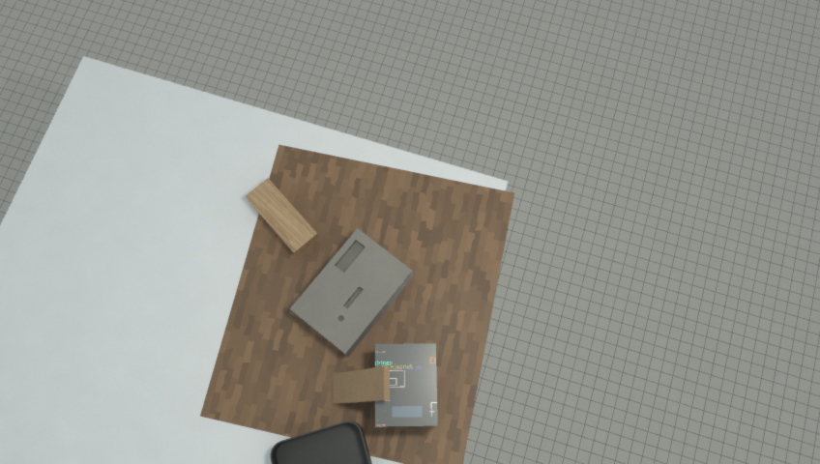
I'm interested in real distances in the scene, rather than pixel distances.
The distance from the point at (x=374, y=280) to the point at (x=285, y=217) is 174 mm.
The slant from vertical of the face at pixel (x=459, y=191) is 90 deg.
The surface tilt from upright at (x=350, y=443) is 90 deg.
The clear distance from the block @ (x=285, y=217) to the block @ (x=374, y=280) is 48 mm.
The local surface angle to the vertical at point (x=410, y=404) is 90 deg.
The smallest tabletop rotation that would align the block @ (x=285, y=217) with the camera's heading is 40 deg.
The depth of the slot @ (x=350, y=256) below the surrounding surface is 12 mm.
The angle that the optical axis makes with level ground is 75 deg.
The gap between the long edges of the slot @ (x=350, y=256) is 19 mm.
